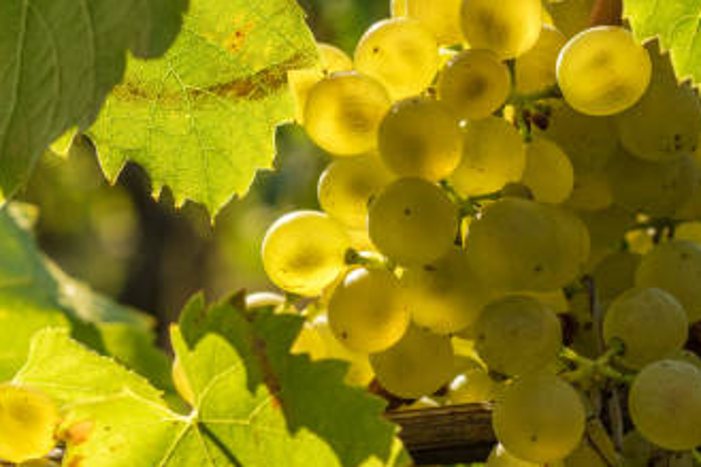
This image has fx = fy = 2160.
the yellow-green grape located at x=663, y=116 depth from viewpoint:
13.5 inches
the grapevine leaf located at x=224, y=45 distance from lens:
13.1 inches
